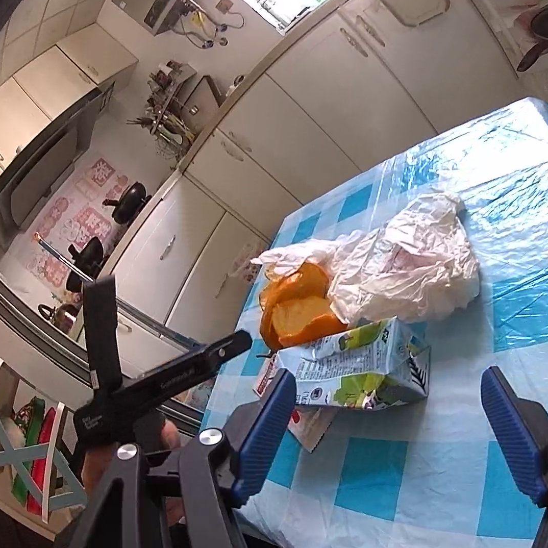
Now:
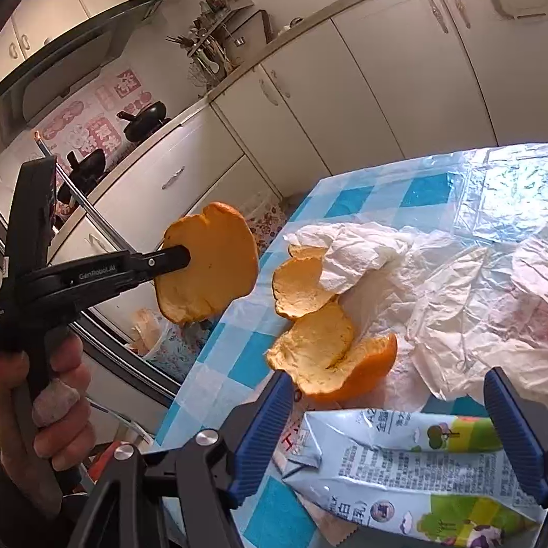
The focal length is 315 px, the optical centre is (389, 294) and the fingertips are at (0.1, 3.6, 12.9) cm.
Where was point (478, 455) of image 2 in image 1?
[364, 347]
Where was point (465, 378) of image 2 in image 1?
[359, 306]
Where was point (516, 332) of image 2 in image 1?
[388, 270]
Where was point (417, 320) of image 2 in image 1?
[333, 283]
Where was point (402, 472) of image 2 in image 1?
[328, 369]
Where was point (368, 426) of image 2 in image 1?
[312, 349]
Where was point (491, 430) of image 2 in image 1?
[369, 330]
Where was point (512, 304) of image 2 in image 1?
[389, 256]
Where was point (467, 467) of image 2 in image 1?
[360, 357]
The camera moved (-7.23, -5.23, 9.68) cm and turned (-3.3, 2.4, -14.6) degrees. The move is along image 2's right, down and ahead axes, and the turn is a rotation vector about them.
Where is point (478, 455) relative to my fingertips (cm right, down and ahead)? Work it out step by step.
Same point in image 1: (364, 347)
Lens distortion: too large to triangulate
Estimated depth ≈ 12.0 cm
Right of the camera ≈ 3.9 cm
Down from the camera ≈ 7.0 cm
Offset = (right, down, depth) − fingertips = (3.9, 7.0, 12.0) − (0.1, 3.6, 12.9) = (3.8, 3.4, -0.9) cm
Between the fingers? no
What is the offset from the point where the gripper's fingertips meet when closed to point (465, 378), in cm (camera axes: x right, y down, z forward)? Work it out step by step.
Same point in image 1: (359, 306)
Lens distortion: small
Corrected for the turn = (359, 306) rotated by (3.3, -2.4, 14.6) degrees = (346, 278)
Parallax in x = 346 − 465 = -119 px
Pixels from centre = 346 − 389 = -43 px
Depth = (focal length × move right − pixels from centre × move ahead) ÷ parallax = (315 × (-7.23) − (-43) × 9.68) ÷ (-119) = (-2277.45 − (-416.24)) ÷ (-119) = -1861.21 ÷ (-119) = 15.6 cm
Right of the camera ≈ 3.9 cm
Down from the camera ≈ 4.4 cm
Offset = (right, down, depth) − fingertips = (3.9, 4.4, 15.6) − (0.1, 3.6, 12.9) = (3.8, 0.8, 2.7) cm
Between the fingers? no
